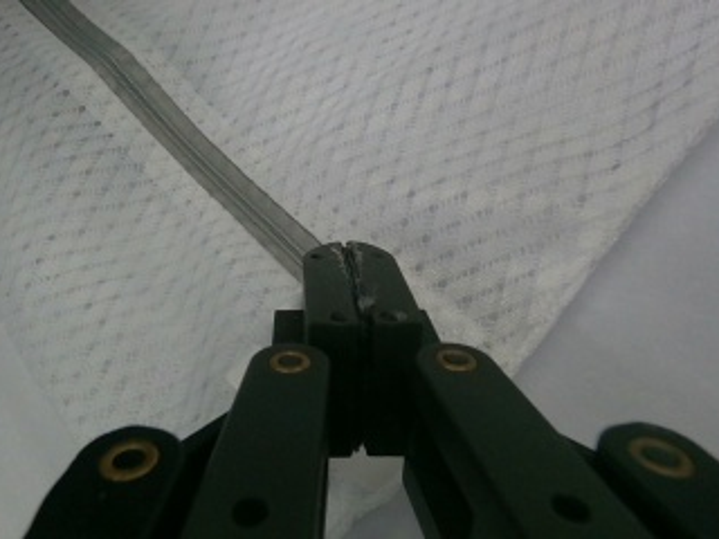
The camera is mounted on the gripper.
Operator: Farther one, the point at (601, 263) or the point at (108, 270)?
Robot: point at (108, 270)
Operator: What depth does the camera see the point at (643, 407) at? Report lengths in cm. Number only.
Robot: 10.4
Operator: Is the point at (131, 263) more than 31 cm from where the picture was taken?
Robot: Nope.
Operator: camera to the point at (592, 158) distance pls
Report lengths in cm. Number only.
Robot: 12.6
Operator: I need the actual distance from the point at (601, 263) to the point at (108, 270), not the on-screen one. Report lengths in cm. Number only.
Robot: 13.0
